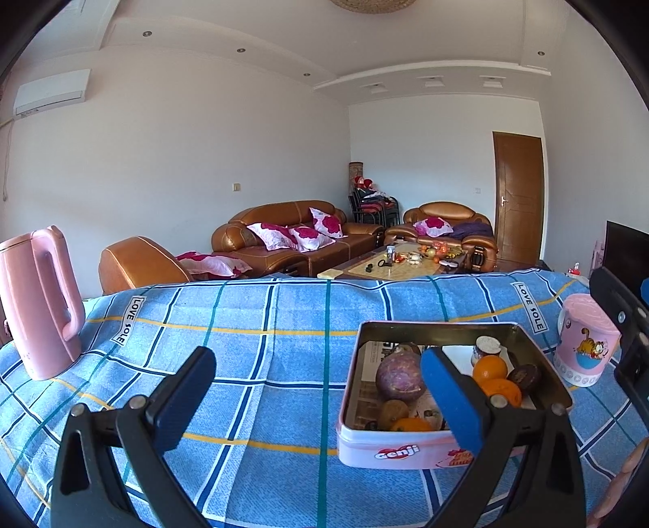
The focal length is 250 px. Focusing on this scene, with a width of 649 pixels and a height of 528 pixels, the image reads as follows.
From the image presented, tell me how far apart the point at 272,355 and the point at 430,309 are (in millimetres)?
211

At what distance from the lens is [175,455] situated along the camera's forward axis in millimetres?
141

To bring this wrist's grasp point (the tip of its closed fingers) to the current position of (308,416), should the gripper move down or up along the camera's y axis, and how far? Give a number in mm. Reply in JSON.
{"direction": "down", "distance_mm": 90}

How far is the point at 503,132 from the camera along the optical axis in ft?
8.533

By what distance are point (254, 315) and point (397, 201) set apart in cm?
418.5

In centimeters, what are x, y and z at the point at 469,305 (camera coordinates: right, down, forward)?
(21.2, 3.8, 29.7)

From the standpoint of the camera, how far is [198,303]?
0.336 m

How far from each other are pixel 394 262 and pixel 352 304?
4.993 ft

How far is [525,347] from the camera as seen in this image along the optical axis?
198mm

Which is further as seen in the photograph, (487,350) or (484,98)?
(484,98)

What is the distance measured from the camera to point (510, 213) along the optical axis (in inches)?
117.42

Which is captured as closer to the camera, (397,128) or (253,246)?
(253,246)

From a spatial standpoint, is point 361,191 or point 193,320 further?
point 361,191

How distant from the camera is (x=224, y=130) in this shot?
2262mm

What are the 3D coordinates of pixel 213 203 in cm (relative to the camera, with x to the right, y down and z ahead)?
(-108.9, -78.0, 237.8)

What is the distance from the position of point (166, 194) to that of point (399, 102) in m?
3.967

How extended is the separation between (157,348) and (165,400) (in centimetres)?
28.2

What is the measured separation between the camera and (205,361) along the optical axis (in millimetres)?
92

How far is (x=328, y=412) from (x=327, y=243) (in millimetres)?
2511

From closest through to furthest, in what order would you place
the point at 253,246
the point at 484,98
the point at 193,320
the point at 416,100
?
the point at 193,320
the point at 253,246
the point at 484,98
the point at 416,100

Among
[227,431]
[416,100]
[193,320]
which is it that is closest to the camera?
[227,431]

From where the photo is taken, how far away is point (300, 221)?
2962 millimetres

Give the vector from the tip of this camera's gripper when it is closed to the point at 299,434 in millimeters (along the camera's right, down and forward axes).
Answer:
(-14, 97, 49)

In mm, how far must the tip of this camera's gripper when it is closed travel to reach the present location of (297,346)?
173

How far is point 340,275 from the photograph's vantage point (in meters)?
1.548

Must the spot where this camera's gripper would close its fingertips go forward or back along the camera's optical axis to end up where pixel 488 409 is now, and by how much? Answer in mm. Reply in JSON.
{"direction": "back", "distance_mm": 71}

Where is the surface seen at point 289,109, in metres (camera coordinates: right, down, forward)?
(-0.385, -2.374, 2.923)
